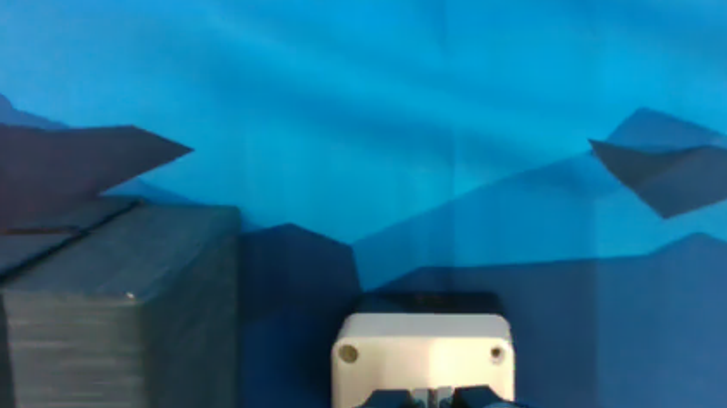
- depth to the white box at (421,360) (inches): 11.7
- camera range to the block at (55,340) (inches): 8.9
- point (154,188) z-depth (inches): 14.5
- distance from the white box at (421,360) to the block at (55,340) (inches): 5.1
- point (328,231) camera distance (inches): 14.3
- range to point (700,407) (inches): 14.1
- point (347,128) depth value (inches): 13.9
